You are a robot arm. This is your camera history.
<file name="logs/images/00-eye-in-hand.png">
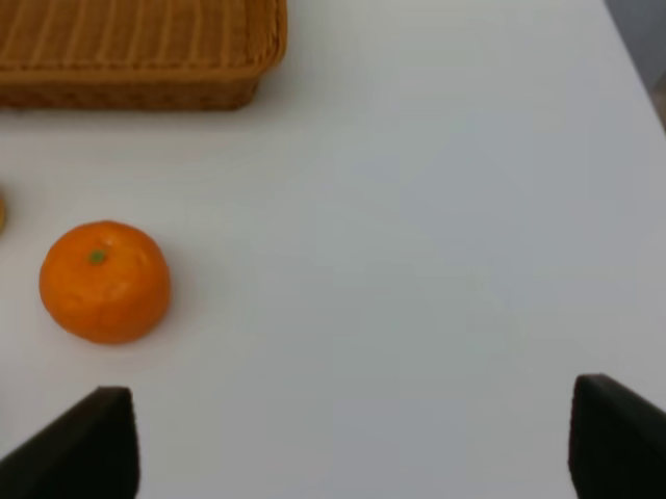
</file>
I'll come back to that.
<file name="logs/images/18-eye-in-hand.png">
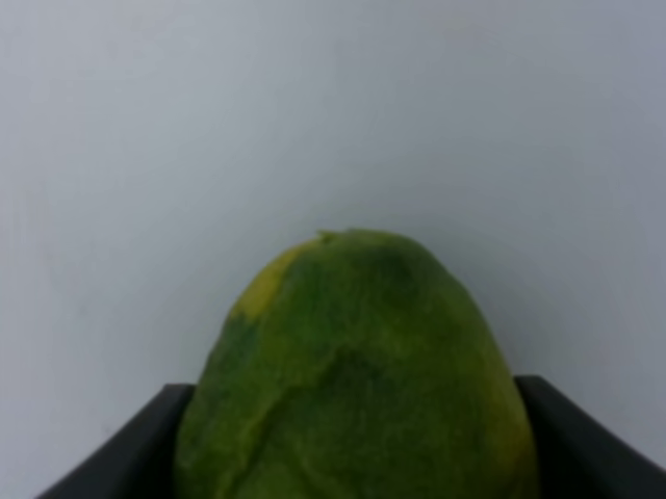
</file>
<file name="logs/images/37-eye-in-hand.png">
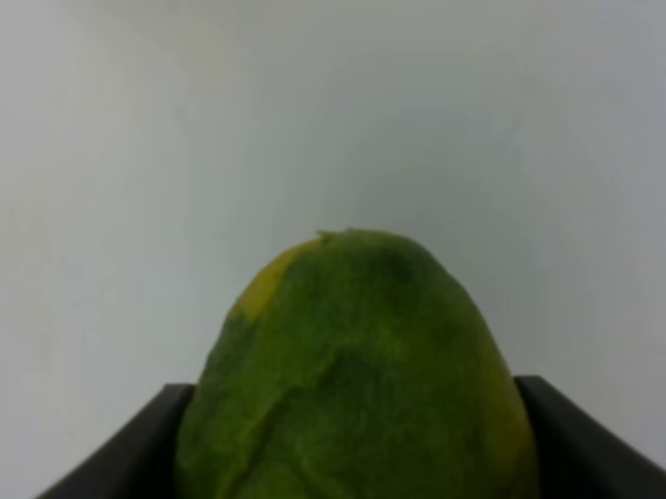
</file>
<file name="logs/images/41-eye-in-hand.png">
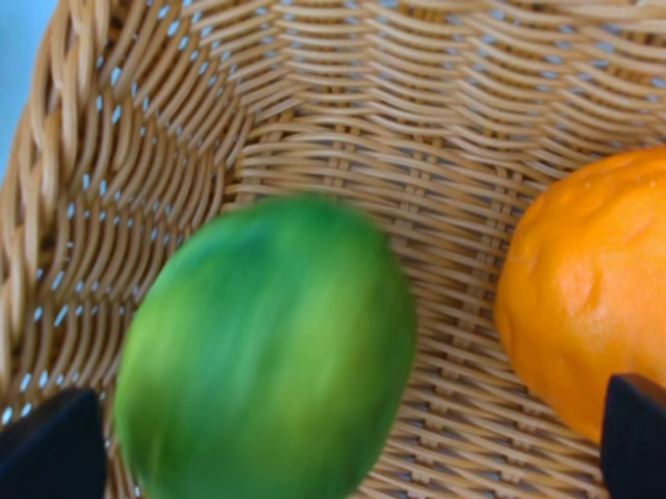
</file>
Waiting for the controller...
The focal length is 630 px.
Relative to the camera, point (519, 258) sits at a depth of 173mm.
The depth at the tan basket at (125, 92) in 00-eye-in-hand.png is 452mm.
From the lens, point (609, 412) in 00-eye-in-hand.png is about 101mm away.
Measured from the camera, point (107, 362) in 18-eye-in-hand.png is 140mm away.
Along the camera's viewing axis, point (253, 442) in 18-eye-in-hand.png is 84mm out.
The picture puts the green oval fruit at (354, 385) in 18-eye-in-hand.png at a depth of 85mm.
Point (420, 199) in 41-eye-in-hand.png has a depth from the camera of 203mm.
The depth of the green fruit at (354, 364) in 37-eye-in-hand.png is 86mm.
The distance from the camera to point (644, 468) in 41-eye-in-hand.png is 107mm.
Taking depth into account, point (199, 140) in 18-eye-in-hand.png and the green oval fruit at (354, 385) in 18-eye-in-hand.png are 66mm apart.
